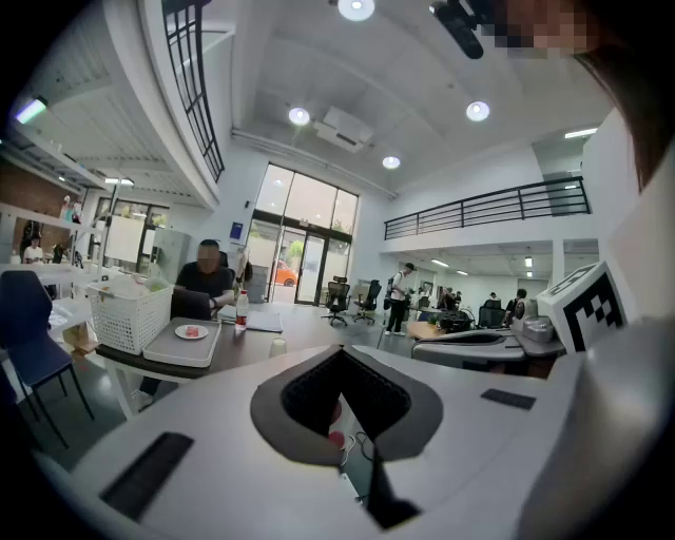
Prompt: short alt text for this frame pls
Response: Fisheye view of a bright, high-ceilinged office workspace

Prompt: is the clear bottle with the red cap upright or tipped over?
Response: It's standing upright.

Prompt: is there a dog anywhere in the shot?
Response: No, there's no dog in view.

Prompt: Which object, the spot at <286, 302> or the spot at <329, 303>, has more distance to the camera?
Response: spot at <286, 302>

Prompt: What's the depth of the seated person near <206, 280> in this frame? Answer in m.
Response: 1.07

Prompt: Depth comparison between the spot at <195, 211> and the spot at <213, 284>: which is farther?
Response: spot at <195, 211>

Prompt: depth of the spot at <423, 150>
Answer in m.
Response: 3.80

